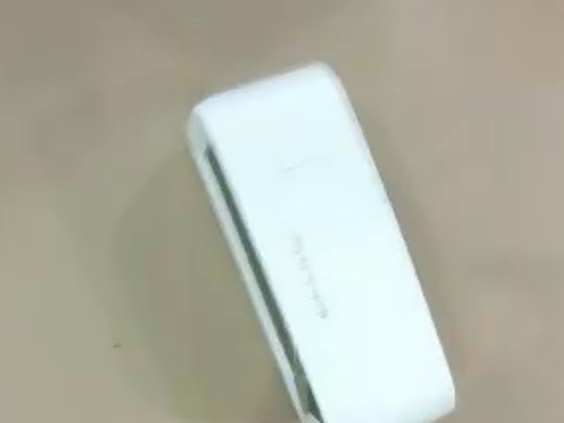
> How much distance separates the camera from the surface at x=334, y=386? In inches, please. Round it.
About 9 inches.
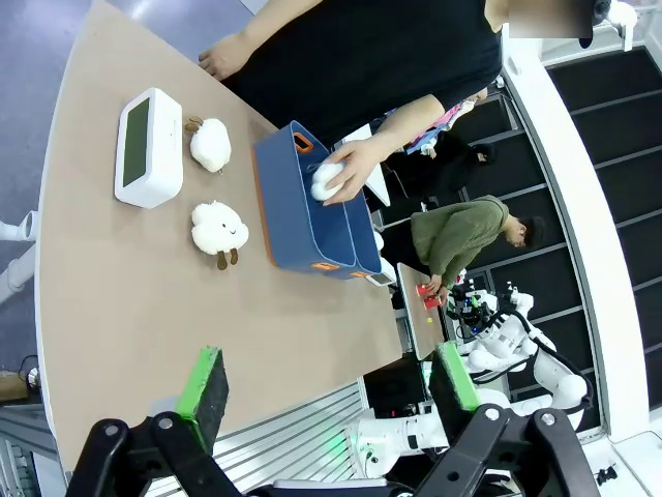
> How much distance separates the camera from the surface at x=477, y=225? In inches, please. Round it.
About 75 inches.
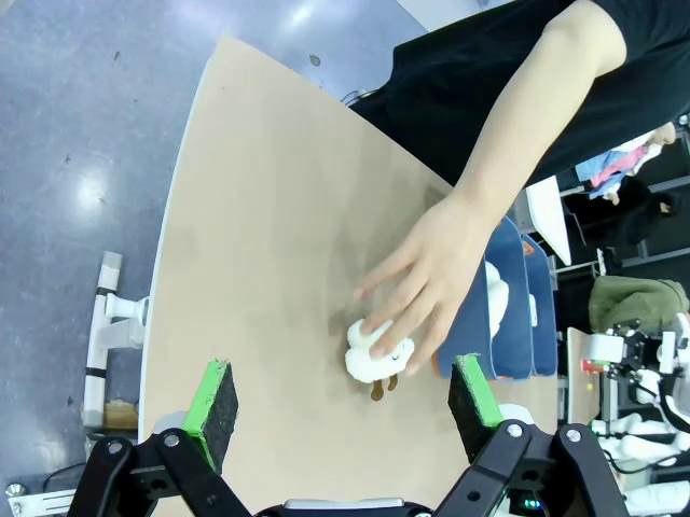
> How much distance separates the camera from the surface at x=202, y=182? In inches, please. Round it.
About 13 inches.
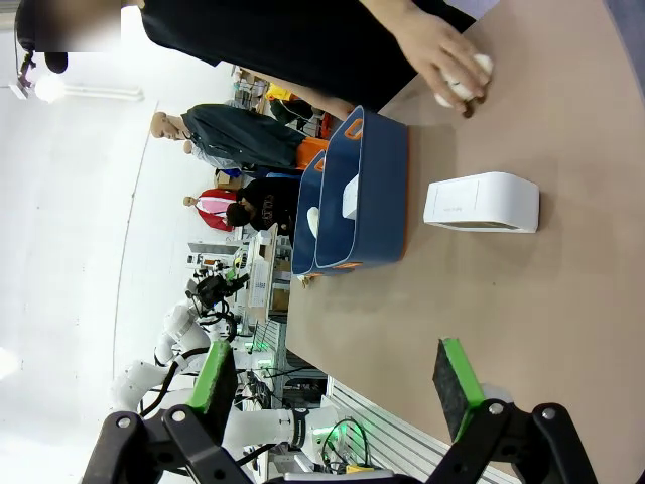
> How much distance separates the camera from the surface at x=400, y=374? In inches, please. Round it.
About 22 inches.
